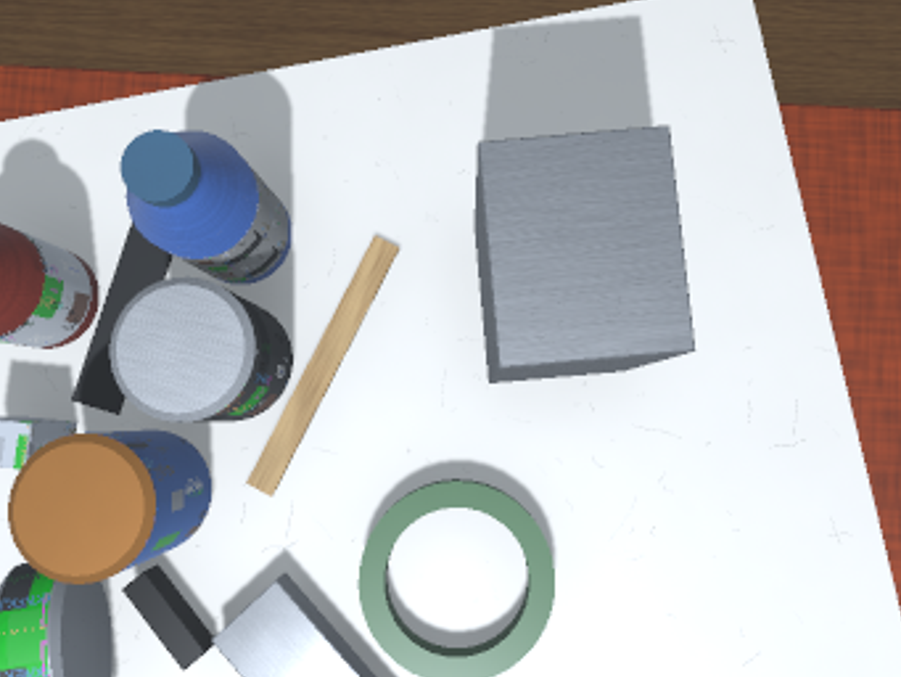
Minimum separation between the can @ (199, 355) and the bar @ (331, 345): 5 millimeters
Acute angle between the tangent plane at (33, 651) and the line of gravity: 83°
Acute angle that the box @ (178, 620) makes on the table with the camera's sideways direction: 51°
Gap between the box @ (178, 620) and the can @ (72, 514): 6 millimeters
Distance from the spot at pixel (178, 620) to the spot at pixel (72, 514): 115 millimeters
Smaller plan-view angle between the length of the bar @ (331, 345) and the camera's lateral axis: 63°
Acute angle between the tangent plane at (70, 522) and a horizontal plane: 0°
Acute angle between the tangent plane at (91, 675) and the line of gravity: 0°
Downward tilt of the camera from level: 86°
